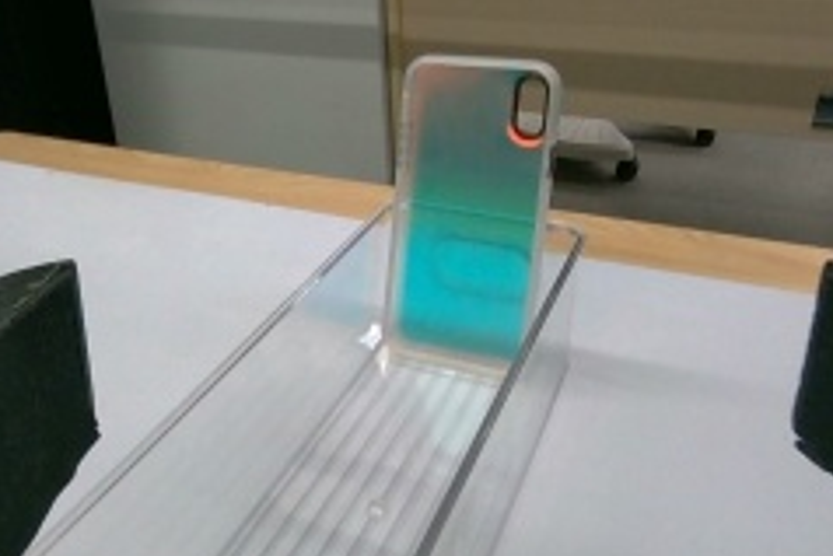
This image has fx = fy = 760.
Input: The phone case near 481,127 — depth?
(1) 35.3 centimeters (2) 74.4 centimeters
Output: 1
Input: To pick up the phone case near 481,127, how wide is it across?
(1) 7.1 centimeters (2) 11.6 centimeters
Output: 1
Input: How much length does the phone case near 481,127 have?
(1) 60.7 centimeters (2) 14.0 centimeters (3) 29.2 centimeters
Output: 2
